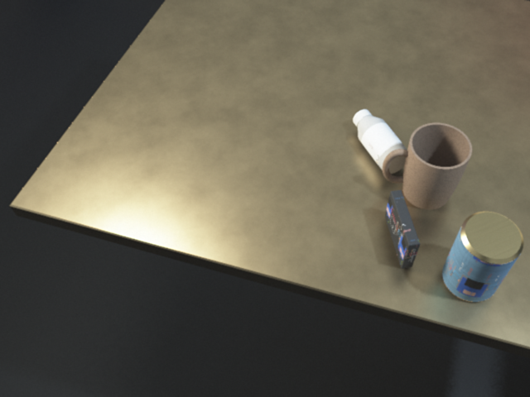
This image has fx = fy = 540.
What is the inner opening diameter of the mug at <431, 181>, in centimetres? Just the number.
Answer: 7.8
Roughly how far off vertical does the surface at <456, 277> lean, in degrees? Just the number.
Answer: 0
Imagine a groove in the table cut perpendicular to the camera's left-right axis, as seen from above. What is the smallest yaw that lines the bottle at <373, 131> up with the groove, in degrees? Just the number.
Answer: 21
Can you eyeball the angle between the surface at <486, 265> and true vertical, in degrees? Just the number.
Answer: 1
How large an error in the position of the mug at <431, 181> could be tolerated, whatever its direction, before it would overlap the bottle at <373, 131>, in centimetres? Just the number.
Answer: 1.1
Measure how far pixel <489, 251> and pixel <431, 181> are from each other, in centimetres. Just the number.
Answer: 14.4
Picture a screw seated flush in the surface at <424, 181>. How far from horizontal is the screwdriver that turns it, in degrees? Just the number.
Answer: 2
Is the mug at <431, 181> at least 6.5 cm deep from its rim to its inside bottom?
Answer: yes
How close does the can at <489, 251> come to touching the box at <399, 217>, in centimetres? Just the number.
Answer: 4.0
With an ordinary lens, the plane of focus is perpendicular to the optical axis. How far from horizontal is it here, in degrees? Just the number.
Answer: 36
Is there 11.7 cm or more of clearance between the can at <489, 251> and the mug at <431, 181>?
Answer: no
